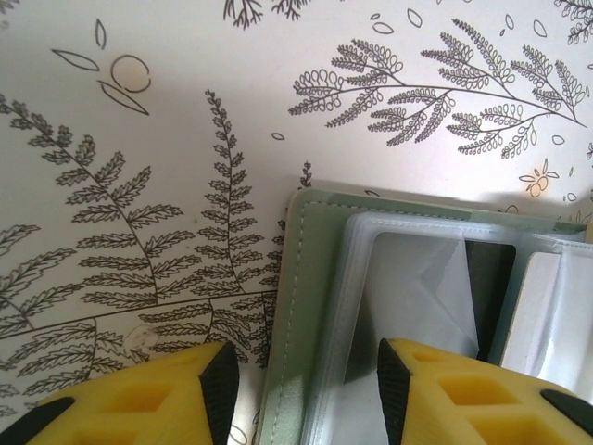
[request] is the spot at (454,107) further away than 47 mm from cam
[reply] Yes
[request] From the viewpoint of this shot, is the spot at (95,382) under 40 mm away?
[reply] No
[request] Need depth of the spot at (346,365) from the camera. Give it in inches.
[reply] 3.9 in
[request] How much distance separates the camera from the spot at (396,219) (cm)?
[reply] 9.5 cm
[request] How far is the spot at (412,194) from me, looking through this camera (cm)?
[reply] 10.5 cm
